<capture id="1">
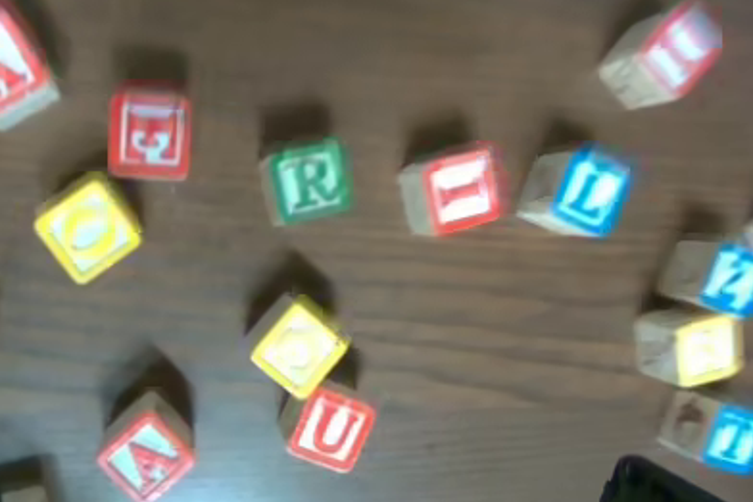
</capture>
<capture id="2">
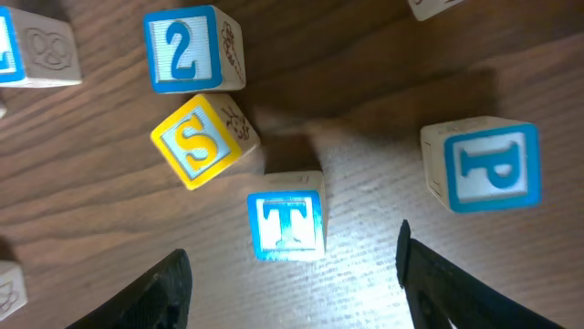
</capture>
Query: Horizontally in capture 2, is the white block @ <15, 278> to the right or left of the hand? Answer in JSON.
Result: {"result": "left"}
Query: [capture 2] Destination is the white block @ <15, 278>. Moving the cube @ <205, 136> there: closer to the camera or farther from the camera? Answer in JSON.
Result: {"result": "farther"}
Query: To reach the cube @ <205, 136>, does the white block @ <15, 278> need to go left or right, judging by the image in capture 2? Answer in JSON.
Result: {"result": "right"}
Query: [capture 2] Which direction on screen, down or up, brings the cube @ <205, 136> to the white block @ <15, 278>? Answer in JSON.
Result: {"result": "down"}
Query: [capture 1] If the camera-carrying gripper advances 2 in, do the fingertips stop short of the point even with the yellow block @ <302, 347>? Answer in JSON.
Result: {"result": true}
